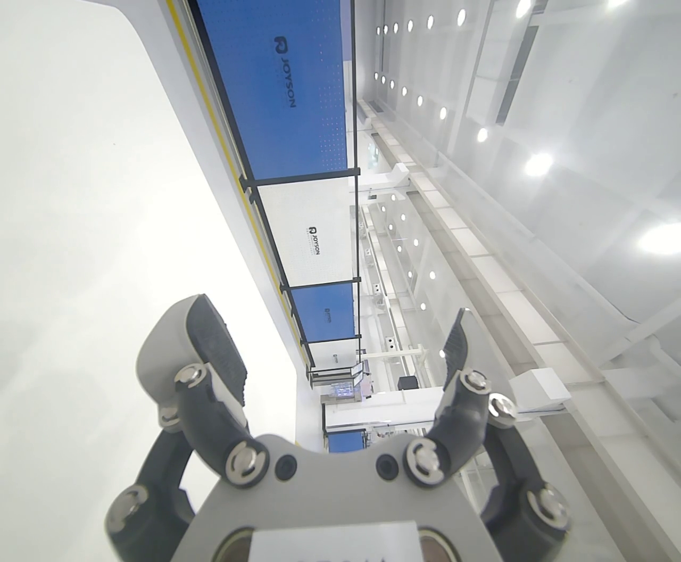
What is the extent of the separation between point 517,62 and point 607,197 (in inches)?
99.69

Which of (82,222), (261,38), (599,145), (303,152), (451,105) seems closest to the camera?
(82,222)

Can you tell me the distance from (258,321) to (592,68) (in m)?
4.45

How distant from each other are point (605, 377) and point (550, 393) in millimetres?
642

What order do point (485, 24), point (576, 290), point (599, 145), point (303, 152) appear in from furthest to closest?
point (485, 24) → point (576, 290) → point (599, 145) → point (303, 152)

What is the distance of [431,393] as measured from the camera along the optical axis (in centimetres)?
499.1

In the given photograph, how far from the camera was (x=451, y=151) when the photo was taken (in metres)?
5.09

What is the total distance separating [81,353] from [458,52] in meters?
6.91

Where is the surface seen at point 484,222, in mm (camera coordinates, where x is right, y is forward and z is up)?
(2804, 4515, 1407)

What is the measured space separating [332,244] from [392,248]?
5.55m

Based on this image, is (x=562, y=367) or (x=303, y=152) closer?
(x=303, y=152)

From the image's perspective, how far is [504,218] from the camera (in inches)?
160.63

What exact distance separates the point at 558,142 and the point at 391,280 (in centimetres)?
472.8

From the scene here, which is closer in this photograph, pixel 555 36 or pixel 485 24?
pixel 555 36

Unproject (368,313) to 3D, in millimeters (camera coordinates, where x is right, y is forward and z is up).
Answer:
(925, 6856, -475)

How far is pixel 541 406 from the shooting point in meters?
3.27

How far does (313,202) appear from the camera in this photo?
2.19 meters

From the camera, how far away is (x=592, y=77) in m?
2.52

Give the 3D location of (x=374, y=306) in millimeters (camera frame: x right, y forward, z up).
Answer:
(1105, 6930, -294)

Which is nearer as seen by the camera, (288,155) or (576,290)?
(288,155)

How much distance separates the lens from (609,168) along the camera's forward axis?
99.13 inches

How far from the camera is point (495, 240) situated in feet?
14.16

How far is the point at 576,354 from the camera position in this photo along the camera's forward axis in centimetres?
321.7
